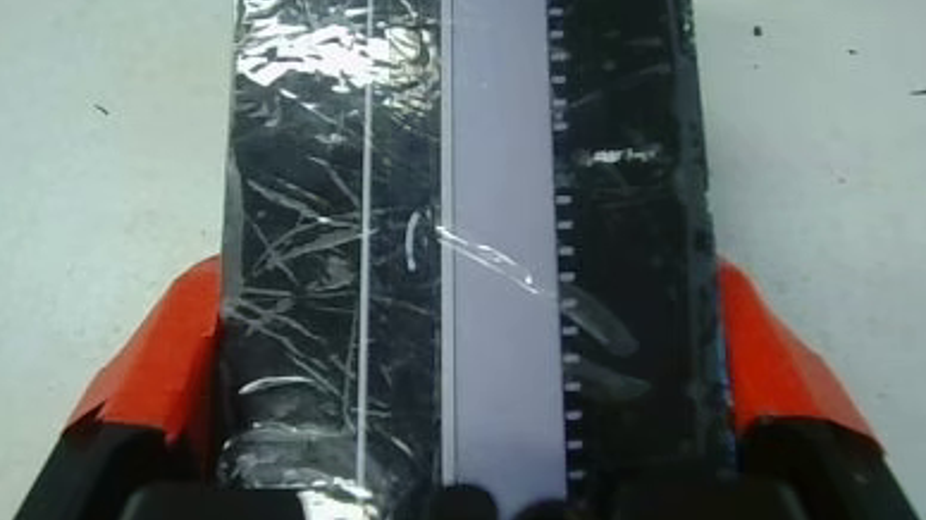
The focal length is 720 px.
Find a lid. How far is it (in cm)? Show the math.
Position in the image: (459, 161)
Edge pixels: (227, 195), (700, 149)
Span in the image = √((700 - 227)² + (195 - 149)²) = 475 px
True span ≈ 6.6 cm
Depth = focal length × true span / span in the image = 720 × 6.6 / 475 = 10.0 cm
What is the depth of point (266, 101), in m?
0.105
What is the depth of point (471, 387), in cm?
9.3
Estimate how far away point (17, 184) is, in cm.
14.7
